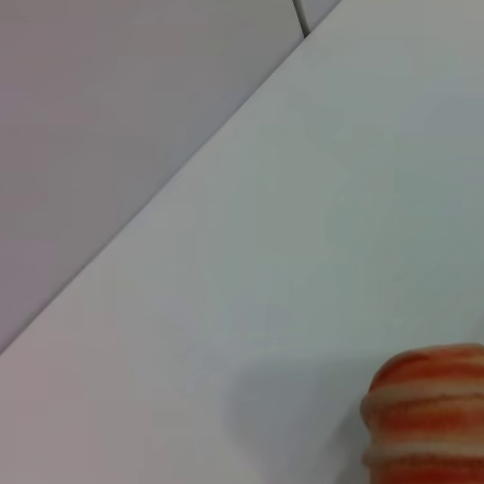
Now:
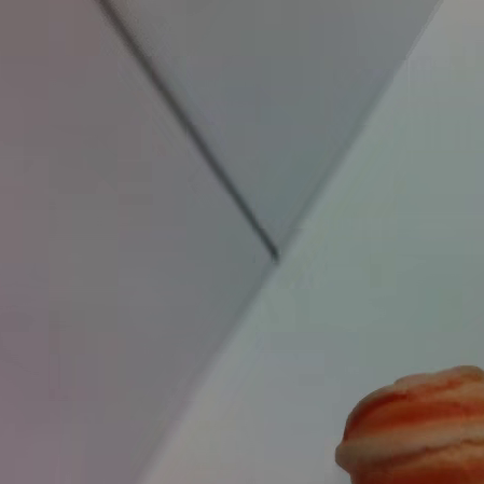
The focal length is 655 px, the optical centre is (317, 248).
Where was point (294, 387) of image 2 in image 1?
[302, 166]
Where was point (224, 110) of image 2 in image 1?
out of view
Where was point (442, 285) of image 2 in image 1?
[473, 87]
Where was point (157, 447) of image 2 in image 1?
[153, 203]
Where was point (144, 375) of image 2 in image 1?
[152, 120]
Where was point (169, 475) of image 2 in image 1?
[162, 230]
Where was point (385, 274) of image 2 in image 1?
[415, 70]
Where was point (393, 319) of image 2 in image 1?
[416, 115]
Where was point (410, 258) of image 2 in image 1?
[444, 57]
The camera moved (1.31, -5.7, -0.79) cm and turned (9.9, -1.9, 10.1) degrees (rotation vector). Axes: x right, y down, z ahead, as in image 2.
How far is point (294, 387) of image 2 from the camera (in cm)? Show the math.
Match in image 1: (302, 166)
Lens distortion: small
Without the rotation = (302, 166) rotated by (-9.9, 1.9, -10.1) degrees = (320, 281)
Shift in y = 281 − 387 = -106 px
Pixels from centre = 281 − 248 = 33 px
Depth = (focal length × move down − pixels from centre × move ahead) / shift = (655 × (-5.7) − 33 × (-0.79)) / (-106) = (-3733.5 − (-26.07)) / (-106) = -3707.43 / (-106) = 35.0 cm
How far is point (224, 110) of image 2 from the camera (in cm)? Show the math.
Match in image 1: out of view, so can't triangulate
Estimated depth ≈ 33.4 cm
